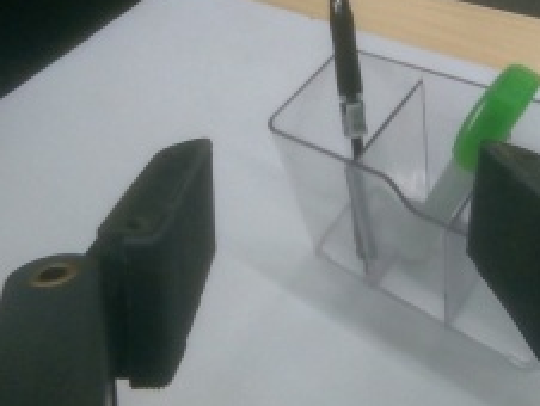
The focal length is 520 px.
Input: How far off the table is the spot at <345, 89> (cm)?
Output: ~9.2 cm
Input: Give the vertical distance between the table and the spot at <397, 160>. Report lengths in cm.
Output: ~7.2 cm
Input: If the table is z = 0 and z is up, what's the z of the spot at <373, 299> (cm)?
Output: ~0.0 cm
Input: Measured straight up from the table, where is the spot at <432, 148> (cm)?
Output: ~6.1 cm
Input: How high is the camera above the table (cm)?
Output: ~25.2 cm
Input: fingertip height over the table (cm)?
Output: ~16.5 cm
